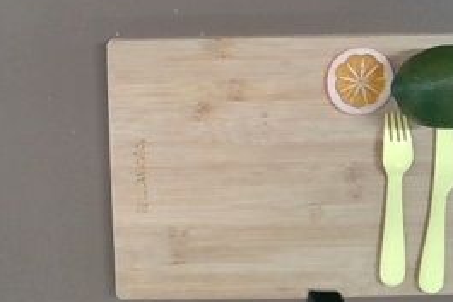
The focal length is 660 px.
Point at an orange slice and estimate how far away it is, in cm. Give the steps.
Pixel: (359, 72)
Edges: (358, 48), (358, 113)
Size in pixels = 113 - 48 = 65 px
Actual size ≈ 5.6 cm
Depth = focal length × actual size / size in pixels = 660 × 5.6 / 65 = 56.9 cm
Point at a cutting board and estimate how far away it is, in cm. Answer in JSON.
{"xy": [250, 186], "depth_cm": 58.2}
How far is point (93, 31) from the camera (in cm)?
57.7
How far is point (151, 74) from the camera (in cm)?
56.9
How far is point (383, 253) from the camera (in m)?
0.585
